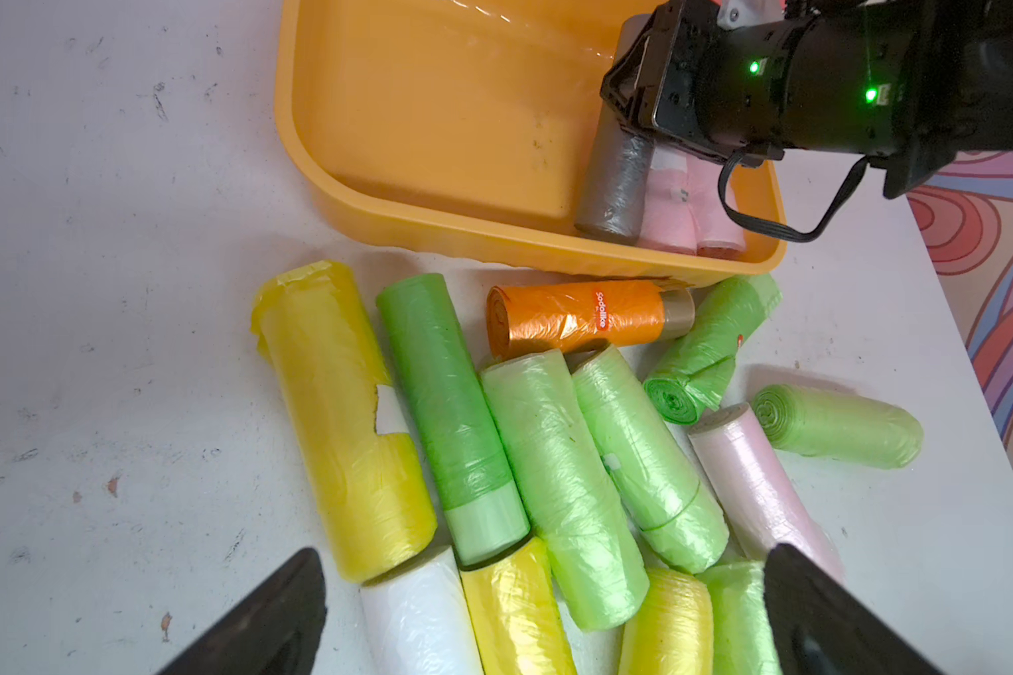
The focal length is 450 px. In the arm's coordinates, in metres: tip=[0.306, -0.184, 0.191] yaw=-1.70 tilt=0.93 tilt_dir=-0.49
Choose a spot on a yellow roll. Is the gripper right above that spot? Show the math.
Yellow roll: pixel (309, 322)
Where the gripper would land: (416, 542)
Error right in the image ≈ -0.060 m
Error up in the image ≈ 0.092 m
Image right, in the arm's axes = (cos(yaw), sin(yaw)) = (cos(-1.70), sin(-1.70)) = (-0.129, -0.992)
Image up, in the arm's axes = (-sin(yaw), cos(yaw)) = (0.992, -0.129)
Move = error right × image right + error up × image up = -0.060 × (-0.129, -0.992) + 0.092 × (0.992, -0.129) = (0.099, 0.048) m
New position = tip + move = (0.306, -0.184) + (0.099, 0.048) = (0.405, -0.136) m
Distance to move = √(0.099² + 0.048²) = 0.110 m
Lined up (within 0.02 m)? 0.110 ≥ 0.02, so no
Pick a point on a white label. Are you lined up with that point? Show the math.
White label: pixel (389, 416)
Where the gripper would land: (416, 542)
Error right in the image ≈ -0.019 m
Error up in the image ≈ 0.054 m
Image right, in the arm's axes = (cos(yaw), sin(yaw)) = (cos(-1.70), sin(-1.70)) = (-0.129, -0.992)
Image up, in the arm's axes = (-sin(yaw), cos(yaw)) = (0.992, -0.129)
Move = error right × image right + error up × image up = -0.019 × (-0.129, -0.992) + 0.054 × (0.992, -0.129) = (0.056, 0.012) m
New position = tip + move = (0.306, -0.184) + (0.056, 0.012) = (0.362, -0.172) m
Distance to move = √(0.056² + 0.012²) = 0.057 m
Lined up (within 0.02 m)? 0.057 ≥ 0.02, so no
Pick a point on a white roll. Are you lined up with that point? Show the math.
White roll: pixel (420, 632)
Where the gripper would land: (416, 542)
Error right in the image ≈ 0.006 m
Error up in the image ≈ -0.036 m
Image right, in the arm's axes = (cos(yaw), sin(yaw)) = (cos(-1.70), sin(-1.70)) = (-0.129, -0.992)
Image up, in the arm's axes = (-sin(yaw), cos(yaw)) = (0.992, -0.129)
Move = error right × image right + error up × image up = 0.006 × (-0.129, -0.992) + (-0.036) × (0.992, -0.129) = (-0.036, -0.001) m
New position = tip + move = (0.306, -0.184) + (-0.036, -0.001) = (0.270, -0.185) m
Distance to move = √((-0.036)² + (-0.001)²) = 0.036 m
Lined up (within 0.02 m)? 0.036 ≥ 0.02, so no
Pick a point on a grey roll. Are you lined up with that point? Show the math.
Grey roll: pixel (610, 206)
Where the gripper would land: (416, 542)
Error right in the image ≈ 0.116 m
Error up in the image ≈ 0.203 m
Image right, in the arm's axes = (cos(yaw), sin(yaw)) = (cos(-1.70), sin(-1.70)) = (-0.129, -0.992)
Image up, in the arm's axes = (-sin(yaw), cos(yaw)) = (0.992, -0.129)
Move = error right × image right + error up × image up = 0.116 × (-0.129, -0.992) + 0.203 × (0.992, -0.129) = (0.186, -0.141) m
New position = tip + move = (0.306, -0.184) + (0.186, -0.141) = (0.492, -0.325) m
Distance to move = √(0.186² + (-0.141)²) = 0.233 m
Lined up (within 0.02 m)? 0.233 ≥ 0.02, so no
